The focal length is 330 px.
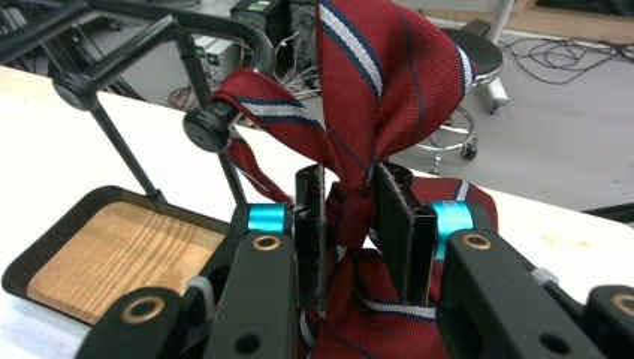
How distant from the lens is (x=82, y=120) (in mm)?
384

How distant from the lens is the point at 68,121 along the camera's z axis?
38.1 cm

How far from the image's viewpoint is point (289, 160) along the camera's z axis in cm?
34.3

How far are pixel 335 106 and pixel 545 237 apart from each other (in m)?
0.301

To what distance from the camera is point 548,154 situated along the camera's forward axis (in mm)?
1281

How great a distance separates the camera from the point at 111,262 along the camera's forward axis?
25.0 centimetres

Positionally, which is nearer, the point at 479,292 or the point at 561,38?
the point at 479,292

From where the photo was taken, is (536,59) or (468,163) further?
(536,59)

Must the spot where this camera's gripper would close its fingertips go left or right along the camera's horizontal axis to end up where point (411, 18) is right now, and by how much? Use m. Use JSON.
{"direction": "right", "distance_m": 0.019}

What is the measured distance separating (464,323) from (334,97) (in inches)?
2.62

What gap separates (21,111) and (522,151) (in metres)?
1.486

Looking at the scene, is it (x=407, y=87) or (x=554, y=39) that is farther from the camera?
(x=554, y=39)

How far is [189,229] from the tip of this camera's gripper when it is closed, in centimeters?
19.9

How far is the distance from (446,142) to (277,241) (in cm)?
130.0

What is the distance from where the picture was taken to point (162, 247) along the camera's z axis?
0.259 m

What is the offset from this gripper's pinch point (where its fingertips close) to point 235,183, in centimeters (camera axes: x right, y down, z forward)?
(-5.9, -0.4, 9.1)

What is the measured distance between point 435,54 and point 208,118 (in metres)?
0.069

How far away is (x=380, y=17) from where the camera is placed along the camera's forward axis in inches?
3.59

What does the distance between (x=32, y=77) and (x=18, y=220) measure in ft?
0.923

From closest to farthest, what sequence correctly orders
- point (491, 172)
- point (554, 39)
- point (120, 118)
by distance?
point (120, 118)
point (491, 172)
point (554, 39)

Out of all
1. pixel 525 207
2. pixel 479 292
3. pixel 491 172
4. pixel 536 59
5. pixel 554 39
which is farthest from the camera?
pixel 554 39

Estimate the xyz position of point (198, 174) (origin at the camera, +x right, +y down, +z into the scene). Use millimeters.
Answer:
(-119, -5, 327)

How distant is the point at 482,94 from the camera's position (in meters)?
1.559

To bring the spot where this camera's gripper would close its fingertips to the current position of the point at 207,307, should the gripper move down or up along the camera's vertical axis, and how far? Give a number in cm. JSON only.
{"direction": "down", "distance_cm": 1.8}

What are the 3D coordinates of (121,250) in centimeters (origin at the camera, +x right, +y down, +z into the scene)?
(-15.5, 5.7, 25.7)

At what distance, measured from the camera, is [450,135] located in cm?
128.3

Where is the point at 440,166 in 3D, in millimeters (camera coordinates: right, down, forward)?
(466, -46, 1223)
